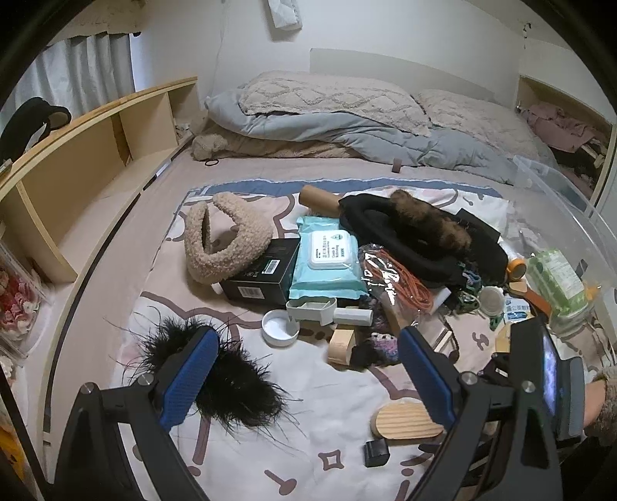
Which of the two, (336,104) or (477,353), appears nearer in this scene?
(477,353)

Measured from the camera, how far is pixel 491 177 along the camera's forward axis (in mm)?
703

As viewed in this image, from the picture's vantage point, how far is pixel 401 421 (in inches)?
8.16

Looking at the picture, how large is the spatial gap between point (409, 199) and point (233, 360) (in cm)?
31.1

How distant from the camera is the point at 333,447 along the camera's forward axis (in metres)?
0.200

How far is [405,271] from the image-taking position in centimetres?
29.9

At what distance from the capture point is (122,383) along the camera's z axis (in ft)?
0.679

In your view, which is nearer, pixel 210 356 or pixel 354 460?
pixel 210 356

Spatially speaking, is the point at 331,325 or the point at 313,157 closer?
the point at 331,325

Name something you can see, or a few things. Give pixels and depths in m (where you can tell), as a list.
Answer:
- clear bin [558,200]
- black feather puff [219,370]: 0.246 m
- wooden shelf [96,153]

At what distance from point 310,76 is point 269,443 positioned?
105.8 cm

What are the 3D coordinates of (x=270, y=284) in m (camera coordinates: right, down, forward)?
(-0.046, 0.024, 0.294)

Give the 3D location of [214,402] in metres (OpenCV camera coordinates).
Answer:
(-0.105, 0.156, 0.222)

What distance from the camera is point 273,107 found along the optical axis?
639mm

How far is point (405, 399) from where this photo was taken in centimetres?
23.6

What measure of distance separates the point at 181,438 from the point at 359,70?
4.487 ft

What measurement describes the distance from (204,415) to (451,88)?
158.8 cm

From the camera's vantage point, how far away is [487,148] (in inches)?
27.11
